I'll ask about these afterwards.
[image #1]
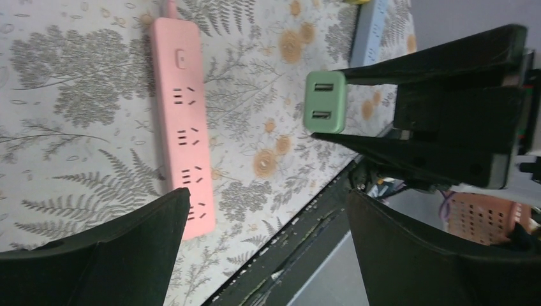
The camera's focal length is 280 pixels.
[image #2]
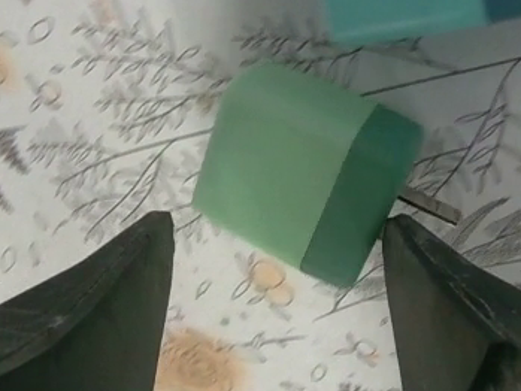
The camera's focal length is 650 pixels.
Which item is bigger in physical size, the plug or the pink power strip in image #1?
pink power strip

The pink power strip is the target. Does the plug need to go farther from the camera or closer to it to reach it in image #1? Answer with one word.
farther

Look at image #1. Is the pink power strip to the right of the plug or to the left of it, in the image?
left

